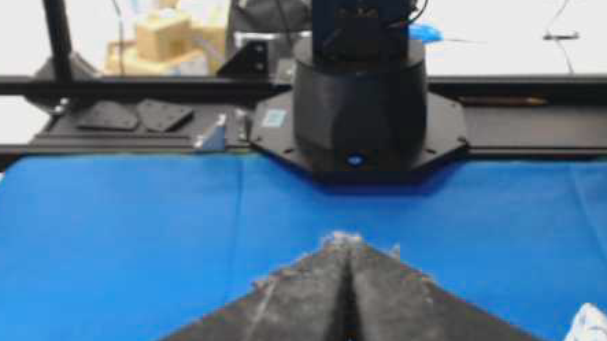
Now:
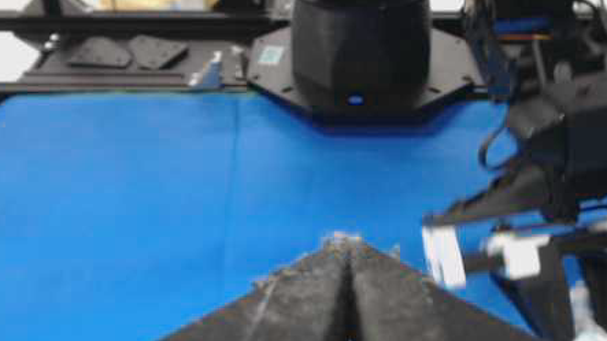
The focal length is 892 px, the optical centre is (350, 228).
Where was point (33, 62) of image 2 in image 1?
[44, 125]
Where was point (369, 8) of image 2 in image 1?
[367, 73]
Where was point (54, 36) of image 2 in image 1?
[64, 100]
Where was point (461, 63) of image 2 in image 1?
[456, 125]
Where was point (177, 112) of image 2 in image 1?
[182, 173]
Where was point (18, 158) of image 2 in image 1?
[28, 217]
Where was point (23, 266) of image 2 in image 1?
[33, 321]
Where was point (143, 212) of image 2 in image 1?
[149, 269]
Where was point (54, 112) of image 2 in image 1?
[63, 173]
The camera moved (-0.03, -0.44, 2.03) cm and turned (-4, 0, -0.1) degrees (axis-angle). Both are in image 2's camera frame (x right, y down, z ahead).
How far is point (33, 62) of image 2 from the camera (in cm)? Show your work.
Same point in image 1: (44, 125)
Lens distortion: small
Corrected for the turn = (44, 125) rotated by (4, 0, 0.1) degrees = (41, 61)
Shift in x = 41 - 33 = 8 px, too small to triangulate
Depth ≈ 84.4 cm
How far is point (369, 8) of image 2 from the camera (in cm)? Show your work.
Same point in image 1: (367, 73)
Lens distortion: small
Corrected for the turn = (367, 73) rotated by (4, 0, 0.1) degrees = (368, 8)
Shift in x = 368 - 369 = -1 px, too small to triangulate
Depth ≈ 70.3 cm
